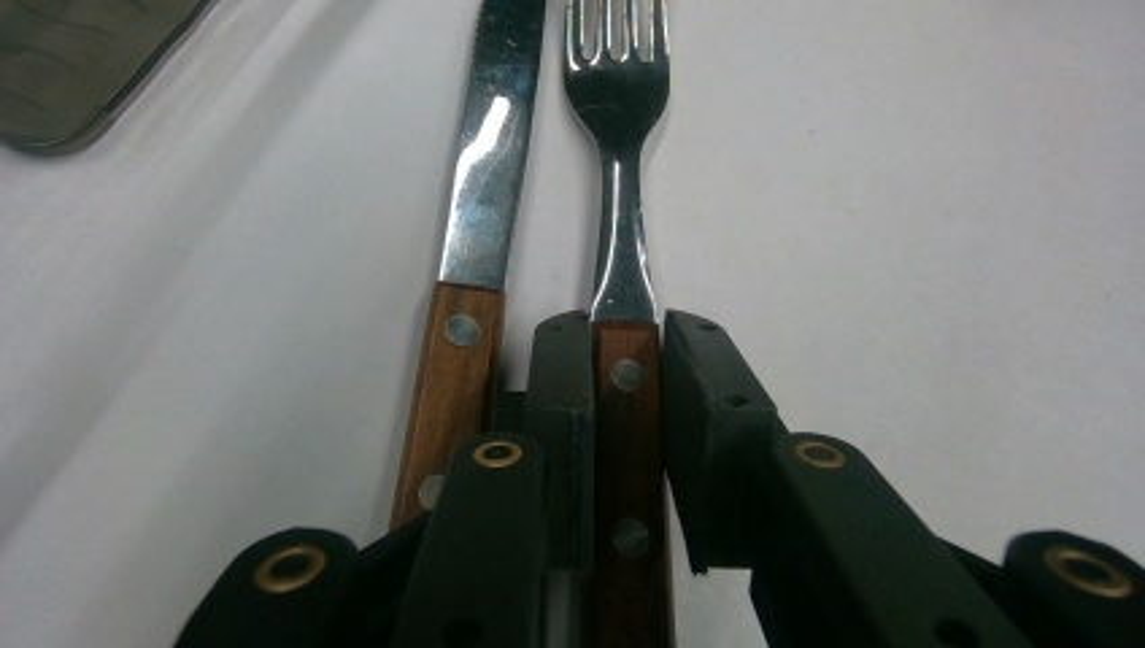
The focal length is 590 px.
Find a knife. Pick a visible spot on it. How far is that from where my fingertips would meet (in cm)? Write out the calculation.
Where the fingertips would meet: at (622, 363), depth ≈ 11.4 cm
Knife: at (465, 303), depth ≈ 10.4 cm
Ahead = object depth − fingertip depth = 10.4 − 11.4 = -1.0 cm
Right of the fingertips ≈ -2.8 cm
Down from the fingertips ≈ -1.1 cm
Total distance = √(ahead² + right² + down²) = √((-1.0)² + (-2.8)² + (-1.1)²) = 3.2 cm
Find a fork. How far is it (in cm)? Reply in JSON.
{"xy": [617, 74], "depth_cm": 13.0}
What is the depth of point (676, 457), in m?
0.082
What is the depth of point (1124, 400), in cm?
12.4
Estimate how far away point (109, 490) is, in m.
0.097
